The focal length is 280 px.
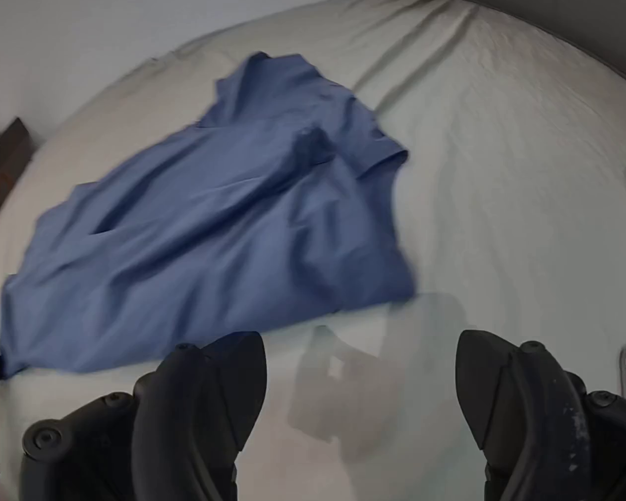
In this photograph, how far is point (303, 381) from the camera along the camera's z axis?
16.8 cm

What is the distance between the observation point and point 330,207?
0.220 meters

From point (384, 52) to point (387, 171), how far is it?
301mm

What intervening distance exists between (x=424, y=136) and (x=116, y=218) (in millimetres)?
384

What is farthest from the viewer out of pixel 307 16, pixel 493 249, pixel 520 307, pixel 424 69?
pixel 307 16

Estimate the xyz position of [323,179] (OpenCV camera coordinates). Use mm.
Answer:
(8, -61, 239)

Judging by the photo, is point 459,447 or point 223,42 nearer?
point 459,447

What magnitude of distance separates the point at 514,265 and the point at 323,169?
0.581 feet

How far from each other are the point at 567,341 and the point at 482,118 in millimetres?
242

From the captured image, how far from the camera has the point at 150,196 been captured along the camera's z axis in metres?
0.321

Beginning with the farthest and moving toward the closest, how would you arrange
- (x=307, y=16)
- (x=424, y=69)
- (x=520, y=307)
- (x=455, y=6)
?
1. (x=307, y=16)
2. (x=455, y=6)
3. (x=424, y=69)
4. (x=520, y=307)

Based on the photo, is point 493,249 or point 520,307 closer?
point 520,307

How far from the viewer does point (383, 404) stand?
148mm

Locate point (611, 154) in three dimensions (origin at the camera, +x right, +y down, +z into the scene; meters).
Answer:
(0.313, -0.091, 0.166)

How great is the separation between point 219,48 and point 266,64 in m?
0.489

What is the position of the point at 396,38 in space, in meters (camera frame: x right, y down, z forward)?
(0.144, -0.398, 0.410)

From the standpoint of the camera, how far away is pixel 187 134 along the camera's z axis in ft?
1.229

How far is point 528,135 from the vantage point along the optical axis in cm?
21.4

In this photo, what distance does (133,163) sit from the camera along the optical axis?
1.276 feet

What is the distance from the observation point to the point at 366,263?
190 millimetres

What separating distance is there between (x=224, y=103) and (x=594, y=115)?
51.9 centimetres

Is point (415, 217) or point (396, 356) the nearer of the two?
point (396, 356)

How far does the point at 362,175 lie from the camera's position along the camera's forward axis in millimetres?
233
